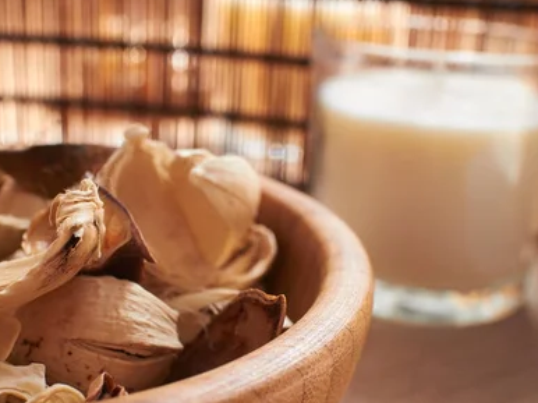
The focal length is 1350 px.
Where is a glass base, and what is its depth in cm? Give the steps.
Pixel: (446, 304)
Opposite edges: (374, 306), (521, 304)
Span in the image = √((521 − 374)² + (306 − 304)²) = 147 px
True span ≈ 4.6 cm
Distance = focal length × true span ÷ span in the image = 1350 × 4.6 ÷ 147 = 42.2 cm
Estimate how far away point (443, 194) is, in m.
0.410
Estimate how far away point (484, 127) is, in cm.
40.3
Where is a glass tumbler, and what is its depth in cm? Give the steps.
Pixel: (445, 156)
Opposite edges: (439, 324), (450, 20)
Span in the image = √((450 − 439)² + (324 − 20)²) = 304 px
True span ≈ 9.4 cm
Distance = focal length × true span ÷ span in the image = 1350 × 9.4 ÷ 304 = 41.7 cm
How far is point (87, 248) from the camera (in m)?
0.279
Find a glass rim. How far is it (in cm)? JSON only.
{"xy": [466, 57], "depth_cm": 40.8}
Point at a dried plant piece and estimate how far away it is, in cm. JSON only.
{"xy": [2, 275], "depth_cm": 28.3}
